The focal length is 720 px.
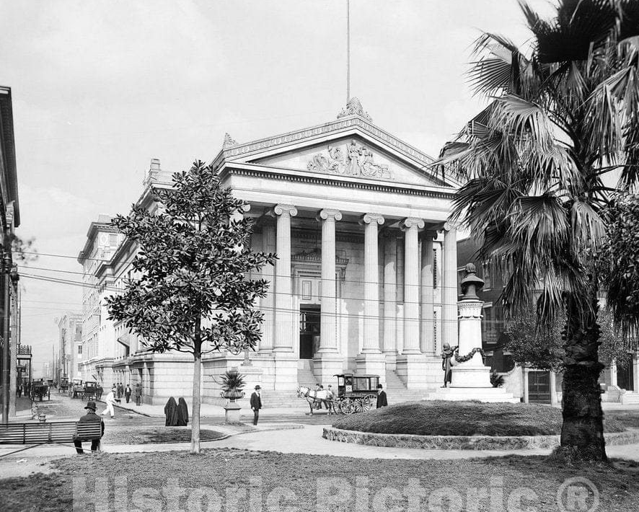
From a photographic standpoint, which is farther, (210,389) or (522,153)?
(210,389)

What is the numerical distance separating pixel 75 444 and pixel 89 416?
916mm

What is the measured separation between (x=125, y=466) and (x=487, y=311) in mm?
56853

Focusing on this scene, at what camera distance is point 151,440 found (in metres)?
19.7

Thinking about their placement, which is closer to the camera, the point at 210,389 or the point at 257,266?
the point at 257,266

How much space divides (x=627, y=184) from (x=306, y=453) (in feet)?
29.0

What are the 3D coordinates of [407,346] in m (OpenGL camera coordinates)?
(6.58, -6.79, -53.78)

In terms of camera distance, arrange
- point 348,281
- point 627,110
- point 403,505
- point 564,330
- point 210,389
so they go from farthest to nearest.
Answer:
point 348,281, point 210,389, point 564,330, point 627,110, point 403,505

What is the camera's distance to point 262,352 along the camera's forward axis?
51.4 meters

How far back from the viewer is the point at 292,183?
5161 cm

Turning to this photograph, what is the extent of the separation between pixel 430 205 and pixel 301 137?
11749mm

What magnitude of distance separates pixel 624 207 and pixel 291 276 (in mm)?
45076

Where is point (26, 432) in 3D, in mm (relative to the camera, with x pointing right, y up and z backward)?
(-6302, -3792, -15579)

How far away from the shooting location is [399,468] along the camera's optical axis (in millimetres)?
12813

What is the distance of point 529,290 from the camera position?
1307cm

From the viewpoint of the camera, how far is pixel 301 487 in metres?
10.8

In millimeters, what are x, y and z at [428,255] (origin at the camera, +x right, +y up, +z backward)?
(9187, 31, -60664)

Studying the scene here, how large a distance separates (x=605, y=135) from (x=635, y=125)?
724 mm

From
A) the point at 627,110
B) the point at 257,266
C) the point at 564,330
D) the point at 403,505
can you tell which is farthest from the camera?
the point at 257,266

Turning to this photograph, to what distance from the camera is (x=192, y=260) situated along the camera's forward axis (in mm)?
16220

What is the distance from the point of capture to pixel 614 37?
39.3 feet

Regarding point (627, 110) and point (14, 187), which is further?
point (14, 187)

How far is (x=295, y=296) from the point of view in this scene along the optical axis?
189ft
